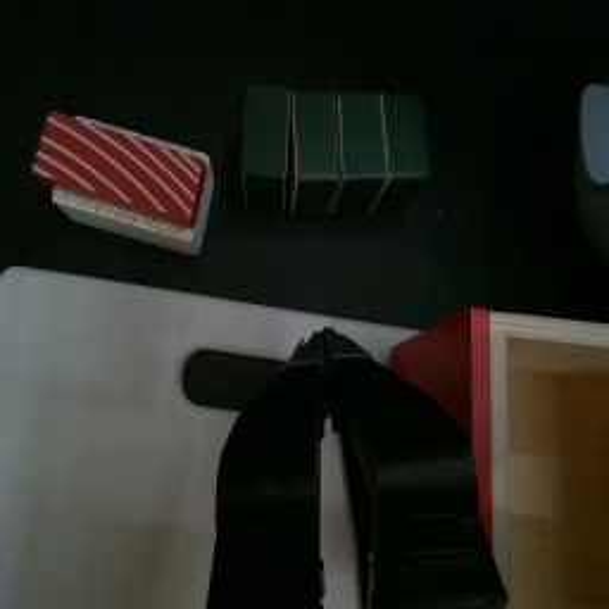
- Depth estimate for point column 210, row 284, please. Roughly is fine.
- 213 mm.
- Where in the image can you see the red-striped toy?
- column 127, row 179
- For this image, determine the depth of point column 127, row 177. Roughly is fine.
- 186 mm.
